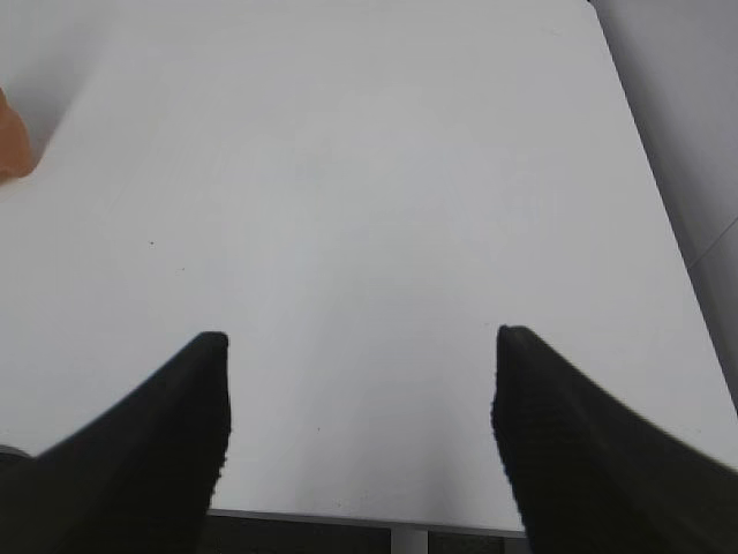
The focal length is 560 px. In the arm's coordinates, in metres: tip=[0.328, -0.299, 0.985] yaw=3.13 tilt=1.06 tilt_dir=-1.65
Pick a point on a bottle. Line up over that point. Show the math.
Bottle: at (13, 137)
Where the gripper would land: (310, 552)
Offset right in the picture ≈ -0.224 m
Offset up in the picture ≈ 0.264 m
Picture right, in the arm's axes = (cos(yaw), sin(yaw)) = (cos(3.13), sin(3.13)) = (-1.000, 0.012)
Picture up, in the arm's axes = (-sin(yaw), cos(yaw)) = (-0.012, -1.000)
Move = offset right × picture right + offset up × picture up = -0.224 × (-1.000, 0.012) + 0.264 × (-0.012, -1.000) = (0.221, -0.267) m
New position = tip + move = (0.328, -0.299) + (0.221, -0.267) = (0.549, -0.566) m
Distance to move = √(0.221² + (-0.267)²) = 0.347 m
Lined up already (within 0.02 m)? 0.347 ≥ 0.02, so no
